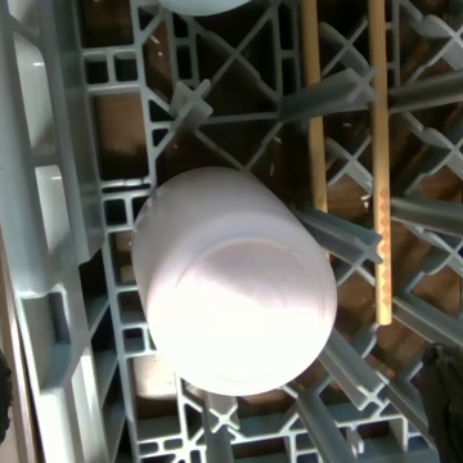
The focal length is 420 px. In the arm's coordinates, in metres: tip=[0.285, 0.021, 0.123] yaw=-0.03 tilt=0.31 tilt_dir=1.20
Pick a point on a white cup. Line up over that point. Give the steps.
White cup: at (230, 265)
Going straight down, the gripper lands at: (196, 340)
Offset right in the image ≈ 0.009 m
Offset up in the image ≈ 0.022 m
Image right, in the arm's axes = (cos(yaw), sin(yaw)) = (cos(-0.03), sin(-0.03)) = (1.000, -0.030)
Image up, in the arm's axes = (-sin(yaw), cos(yaw)) = (0.030, 1.000)
Move = offset right × image right + offset up × image up = 0.009 × (1.000, -0.030) + 0.022 × (0.030, 1.000) = (0.010, 0.022) m
Target = tip + move = (0.285, 0.021) + (0.010, 0.022) = (0.295, 0.043) m
Distance to move = √(0.010² + 0.022²) = 0.024 m
Lined up before moving (within 0.02 m)? 0.024 ≥ 0.02, so no
